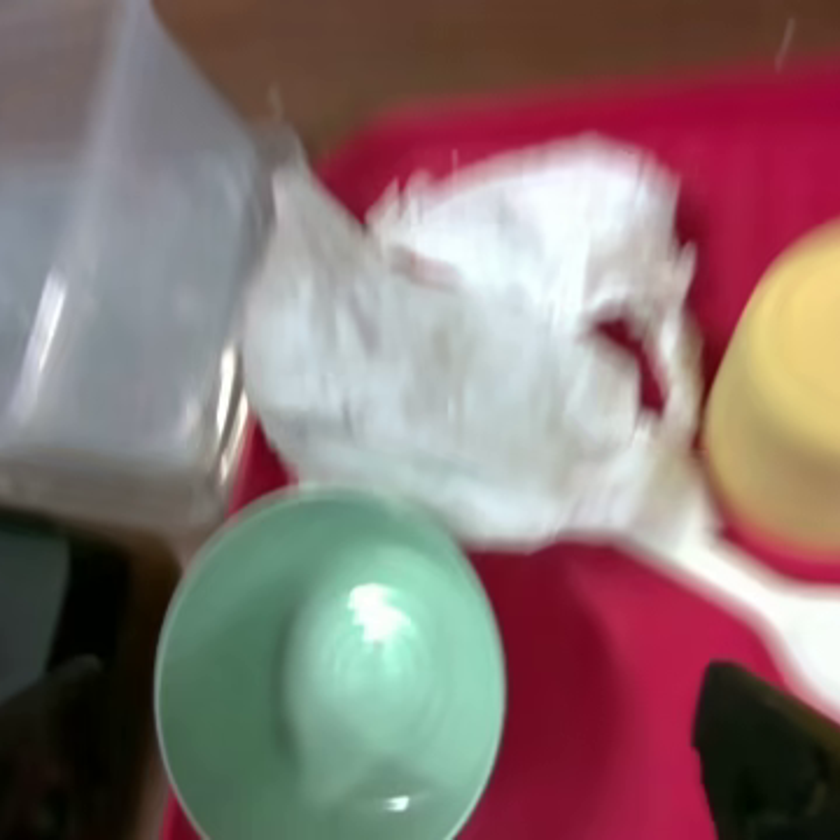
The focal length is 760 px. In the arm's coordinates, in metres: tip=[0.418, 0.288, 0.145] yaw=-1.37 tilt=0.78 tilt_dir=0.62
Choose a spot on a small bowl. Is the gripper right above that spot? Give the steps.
Small bowl: at (330, 654)
Where the gripper would land: (600, 652)
Gap right in the picture ≈ -0.095 m
Gap up in the picture ≈ -0.002 m
Picture right, in the arm's axes = (cos(yaw), sin(yaw)) = (cos(-1.37), sin(-1.37)) = (0.199, -0.980)
Picture up, in the arm's axes = (-sin(yaw), cos(yaw)) = (0.980, 0.199)
Move = gap right · picture right + gap up · picture up = -0.095 · (0.199, -0.980) + (-0.002) · (0.980, 0.199) = (-0.021, 0.093) m
New position = tip + move = (0.418, 0.288) + (-0.021, 0.093) = (0.397, 0.381) m
Distance to move = √((-0.021)² + 0.093²) = 0.095 m
Lined up (within 0.02 m)? 0.095 ≥ 0.02, so no
